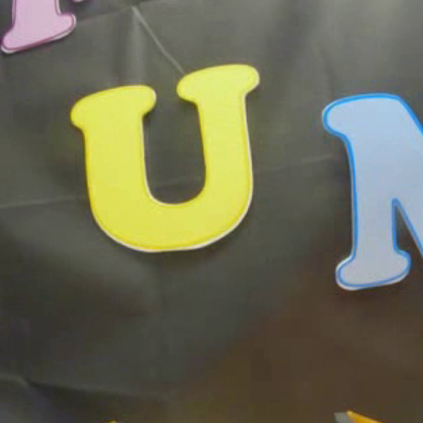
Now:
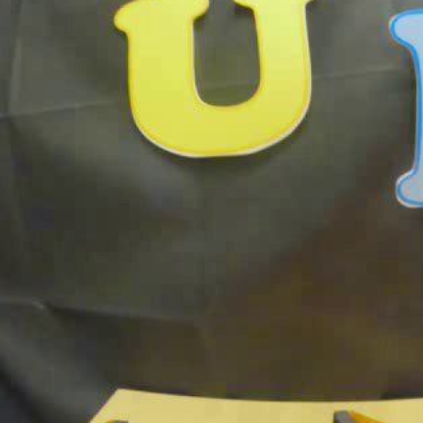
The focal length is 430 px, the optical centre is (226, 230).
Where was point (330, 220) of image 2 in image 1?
[278, 302]
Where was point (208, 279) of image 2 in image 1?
[170, 359]
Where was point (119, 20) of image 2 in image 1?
[74, 117]
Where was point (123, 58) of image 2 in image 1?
[80, 156]
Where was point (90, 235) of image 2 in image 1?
[62, 319]
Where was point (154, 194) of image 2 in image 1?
[116, 283]
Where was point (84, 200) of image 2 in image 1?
[54, 288]
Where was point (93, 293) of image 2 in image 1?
[69, 371]
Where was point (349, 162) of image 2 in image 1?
[292, 248]
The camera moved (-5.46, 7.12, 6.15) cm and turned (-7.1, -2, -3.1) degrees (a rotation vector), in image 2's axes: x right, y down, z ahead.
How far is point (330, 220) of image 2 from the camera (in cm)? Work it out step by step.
Same point in image 1: (278, 302)
Lens distortion: too large to triangulate
Depth ≈ 64.1 cm
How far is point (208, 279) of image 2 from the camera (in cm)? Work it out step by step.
Same point in image 1: (170, 359)
Lens distortion: too large to triangulate
Depth ≈ 69.3 cm
